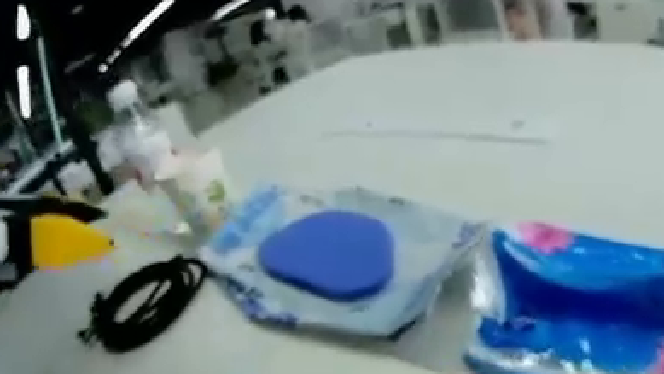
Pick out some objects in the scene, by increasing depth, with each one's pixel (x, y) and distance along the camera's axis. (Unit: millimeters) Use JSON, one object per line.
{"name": "white blue plastic packet", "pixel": [431, 243], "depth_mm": 229}
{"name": "blue oval object", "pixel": [338, 255], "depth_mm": 240}
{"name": "coiled black cable", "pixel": [174, 284], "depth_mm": 277}
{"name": "paper cup", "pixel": [197, 185], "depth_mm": 301}
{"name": "clear plastic bottle", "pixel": [144, 142], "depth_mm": 320}

